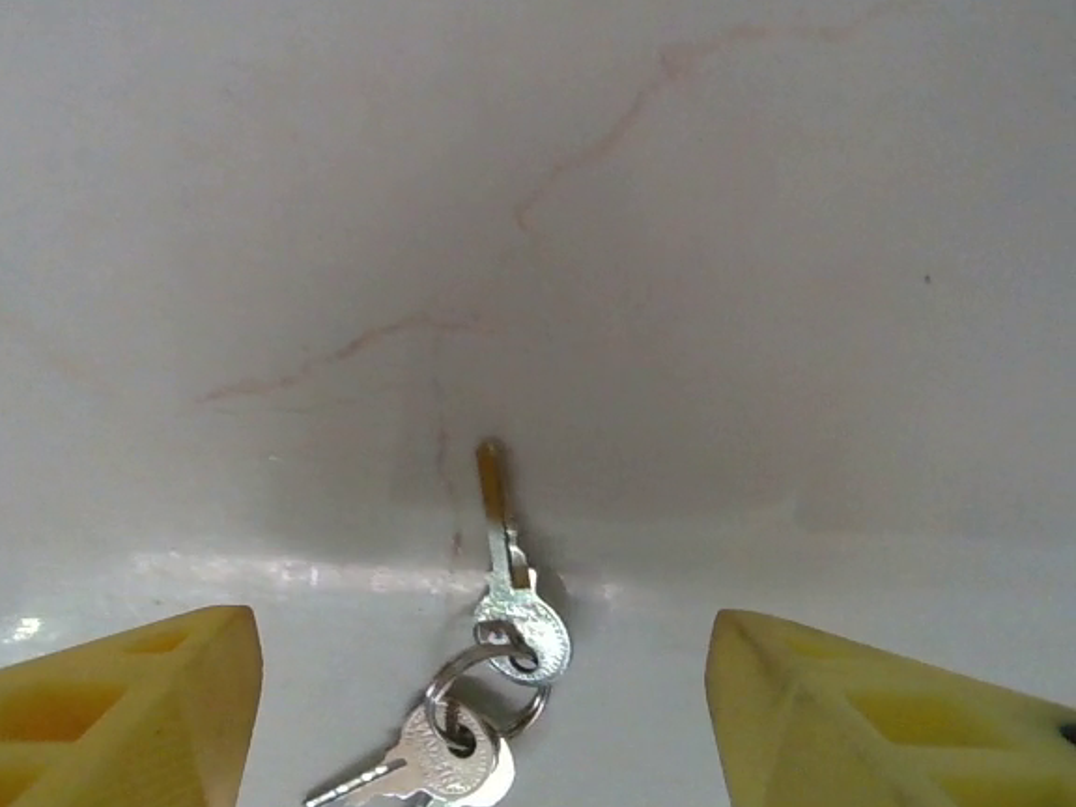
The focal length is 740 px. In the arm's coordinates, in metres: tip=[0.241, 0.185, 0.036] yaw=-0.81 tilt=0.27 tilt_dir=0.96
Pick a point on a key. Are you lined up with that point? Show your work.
Key: at (497, 581)
Spot straight below the gripper: (491, 572)
Error right in the image ≈ 0.001 m
Error up in the image ≈ -0.001 m
Image right, in the arm's axes = (cos(yaw), sin(yaw)) = (cos(-0.81), sin(-0.81)) = (0.689, -0.724)
Image up, in the arm's axes = (-sin(yaw), cos(yaw)) = (0.724, 0.689)
Move = error right × image right + error up × image up = 0.001 × (0.689, -0.724) + (-0.001) × (0.724, 0.689) = (0.000, -0.001) m
New position = tip + move = (0.241, 0.185) + (0.000, -0.001) = (0.241, 0.184) m
Distance to move = √(0.000² + (-0.001)²) = 0.001 m
Lined up (within 0.02 m)? 0.001 < 0.02, so yes
